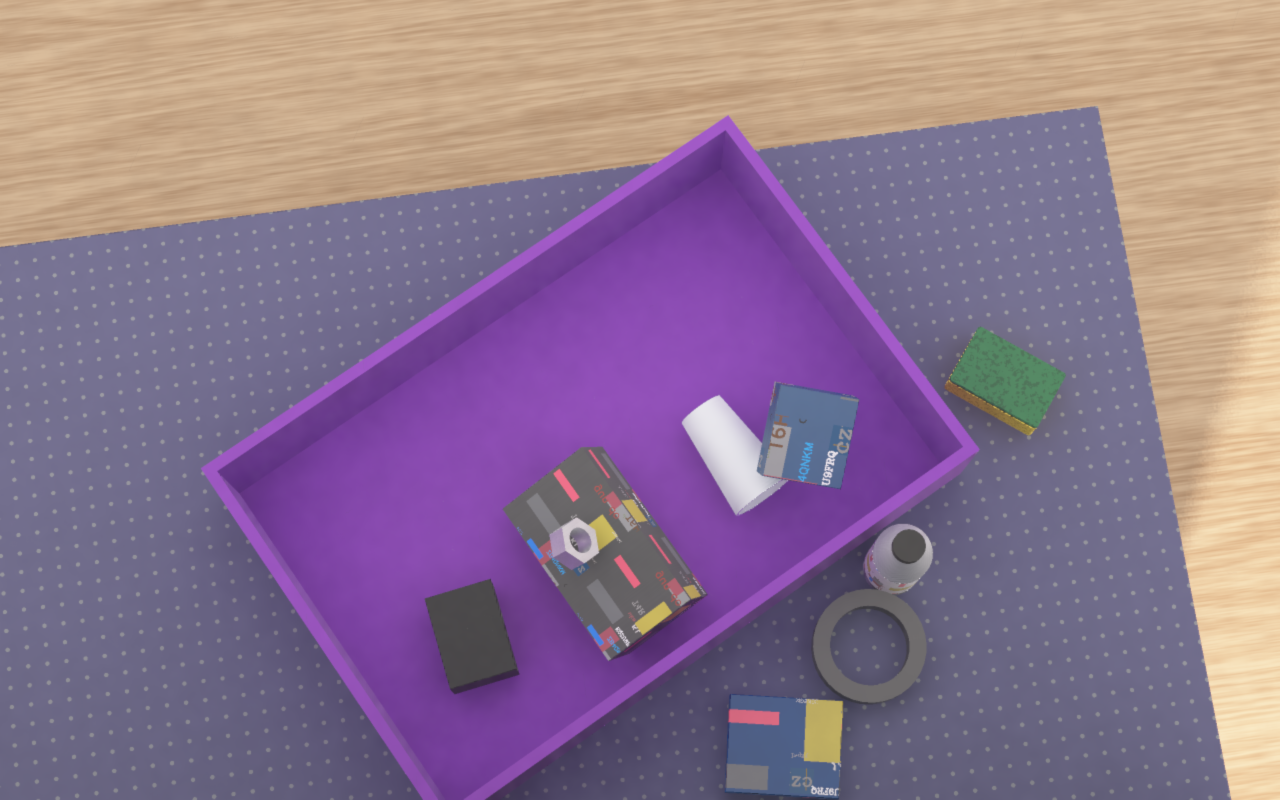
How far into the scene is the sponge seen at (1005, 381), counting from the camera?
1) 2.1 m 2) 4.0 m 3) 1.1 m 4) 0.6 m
1) 2.1 m
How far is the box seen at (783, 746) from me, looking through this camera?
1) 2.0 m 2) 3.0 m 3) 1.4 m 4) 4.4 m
1) 2.0 m
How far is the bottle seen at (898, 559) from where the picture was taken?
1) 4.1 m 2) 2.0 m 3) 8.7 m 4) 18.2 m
2) 2.0 m
